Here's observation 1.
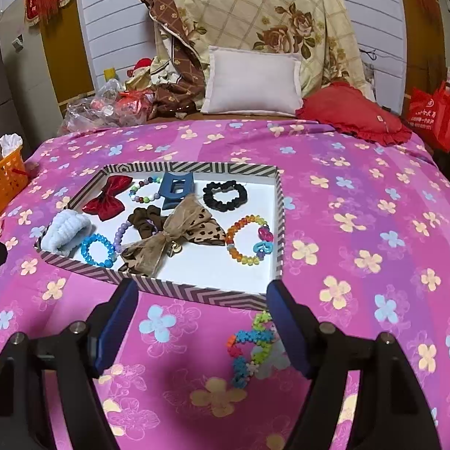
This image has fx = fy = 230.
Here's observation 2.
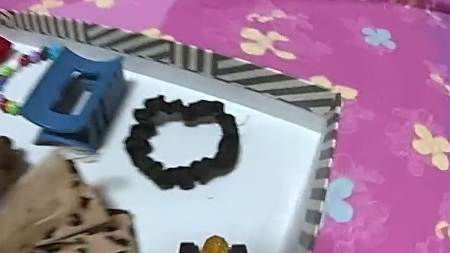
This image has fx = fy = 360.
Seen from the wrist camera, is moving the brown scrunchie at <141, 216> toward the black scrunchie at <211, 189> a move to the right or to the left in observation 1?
right
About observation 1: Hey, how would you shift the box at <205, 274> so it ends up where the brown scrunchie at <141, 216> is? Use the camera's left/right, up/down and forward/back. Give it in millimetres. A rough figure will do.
84 millimetres left, 66 millimetres up, 49 millimetres forward
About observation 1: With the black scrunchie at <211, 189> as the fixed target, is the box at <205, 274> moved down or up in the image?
up
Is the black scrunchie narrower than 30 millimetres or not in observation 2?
nope
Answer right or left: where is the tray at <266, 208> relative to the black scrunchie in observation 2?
right
